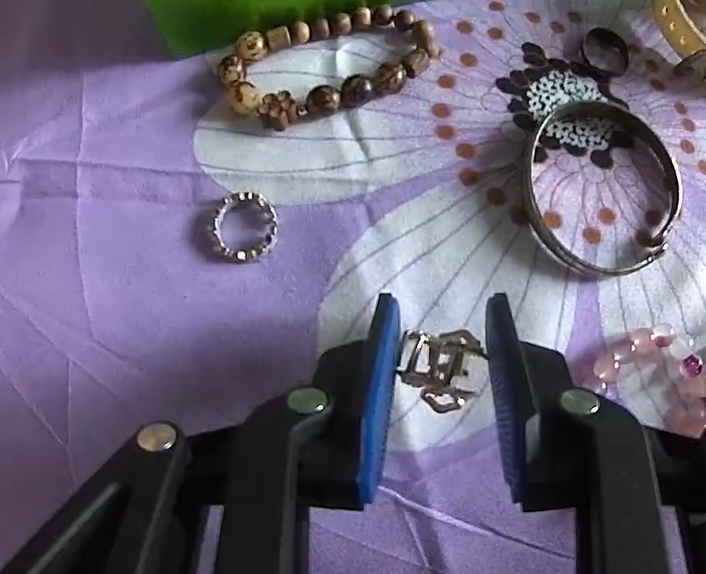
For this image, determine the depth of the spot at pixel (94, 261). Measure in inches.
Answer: 6.1 inches.
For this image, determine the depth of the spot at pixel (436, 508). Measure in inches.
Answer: 5.2 inches.
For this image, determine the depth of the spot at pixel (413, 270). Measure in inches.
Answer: 5.8 inches.
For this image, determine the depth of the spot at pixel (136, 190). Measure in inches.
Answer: 6.2 inches.
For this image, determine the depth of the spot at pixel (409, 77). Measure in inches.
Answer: 6.2 inches.
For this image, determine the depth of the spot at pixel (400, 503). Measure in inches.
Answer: 5.3 inches.
